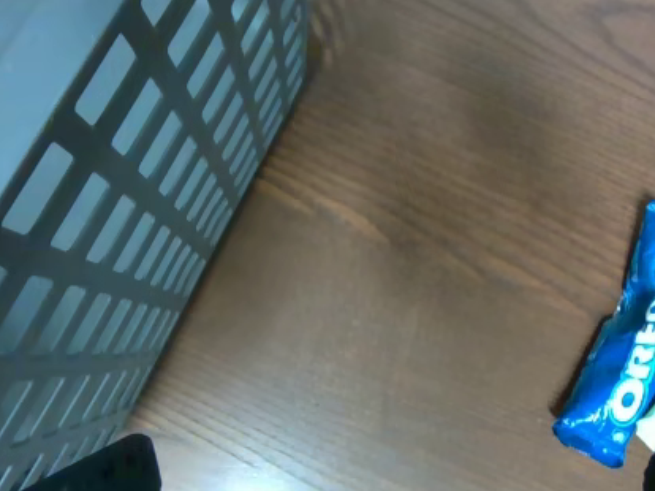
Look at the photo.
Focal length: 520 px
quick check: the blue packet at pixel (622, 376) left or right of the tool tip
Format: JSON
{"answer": "right"}
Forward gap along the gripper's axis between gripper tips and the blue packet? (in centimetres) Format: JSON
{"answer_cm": 21.0}
